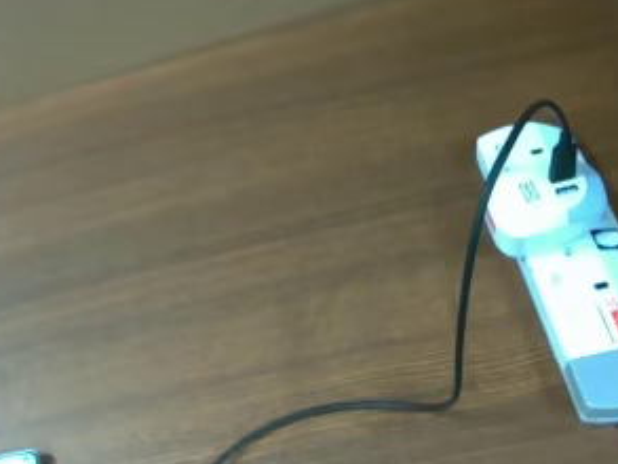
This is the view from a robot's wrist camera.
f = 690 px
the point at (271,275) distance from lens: 488mm
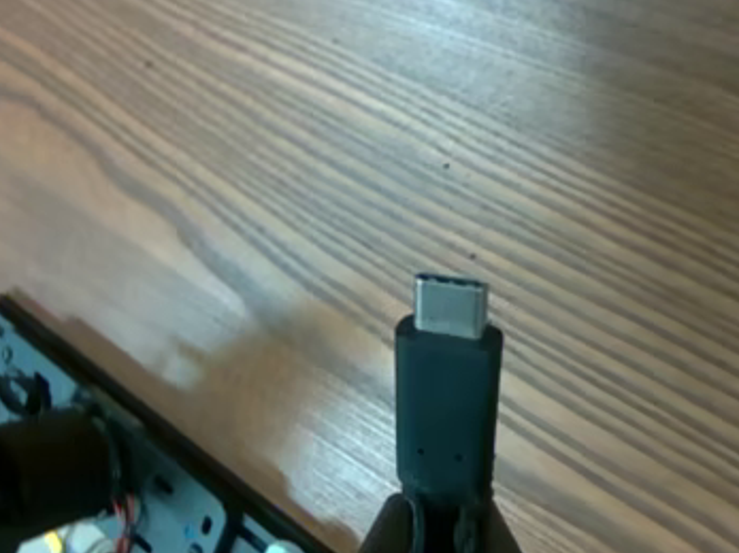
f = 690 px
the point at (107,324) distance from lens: 440mm
